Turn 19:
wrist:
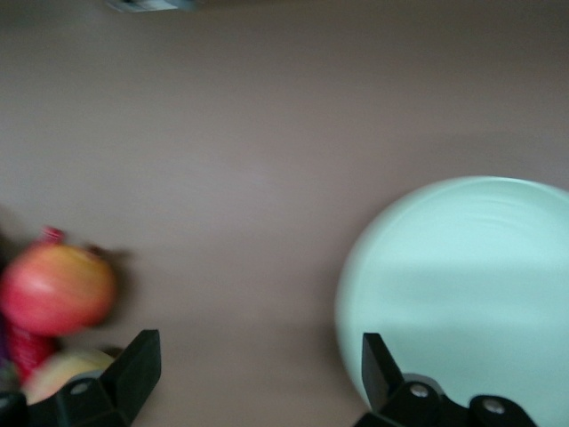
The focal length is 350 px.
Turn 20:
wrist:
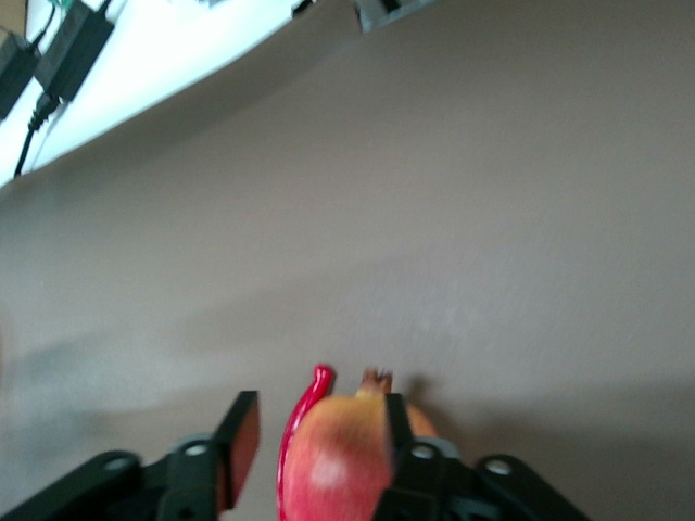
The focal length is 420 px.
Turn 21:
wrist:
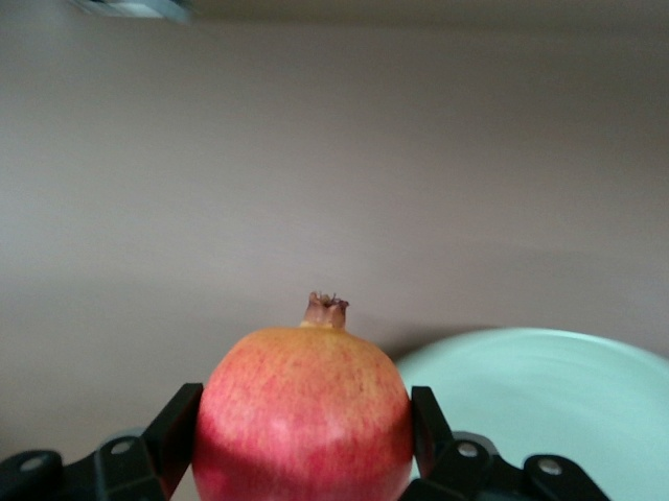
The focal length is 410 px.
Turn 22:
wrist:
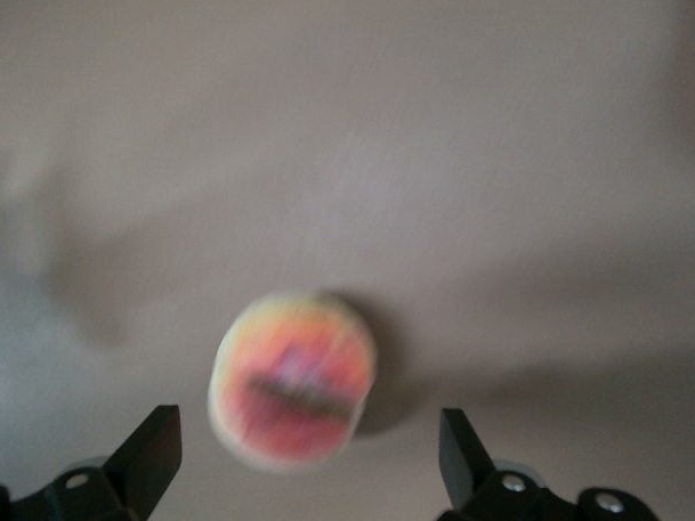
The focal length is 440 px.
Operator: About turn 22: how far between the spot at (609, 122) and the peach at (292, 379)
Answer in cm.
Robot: 19cm
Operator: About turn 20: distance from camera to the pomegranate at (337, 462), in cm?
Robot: 17cm
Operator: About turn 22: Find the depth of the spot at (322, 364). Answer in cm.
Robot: 21cm
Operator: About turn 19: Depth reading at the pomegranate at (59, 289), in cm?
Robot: 29cm
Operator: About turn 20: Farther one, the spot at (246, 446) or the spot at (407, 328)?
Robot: the spot at (407, 328)
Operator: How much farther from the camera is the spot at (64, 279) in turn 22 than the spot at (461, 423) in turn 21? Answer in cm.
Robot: 9cm
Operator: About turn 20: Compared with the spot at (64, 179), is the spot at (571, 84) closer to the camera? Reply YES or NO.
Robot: YES
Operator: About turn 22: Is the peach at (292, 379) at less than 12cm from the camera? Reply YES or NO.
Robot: NO
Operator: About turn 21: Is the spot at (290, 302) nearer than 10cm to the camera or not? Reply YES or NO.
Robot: NO
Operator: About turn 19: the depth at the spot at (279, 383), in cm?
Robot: 31cm
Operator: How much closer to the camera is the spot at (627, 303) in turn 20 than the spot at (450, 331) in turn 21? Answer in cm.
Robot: 4cm
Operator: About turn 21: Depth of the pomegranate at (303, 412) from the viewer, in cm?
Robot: 11cm
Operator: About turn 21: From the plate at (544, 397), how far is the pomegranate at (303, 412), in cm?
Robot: 17cm
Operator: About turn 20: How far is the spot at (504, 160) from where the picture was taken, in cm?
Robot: 24cm
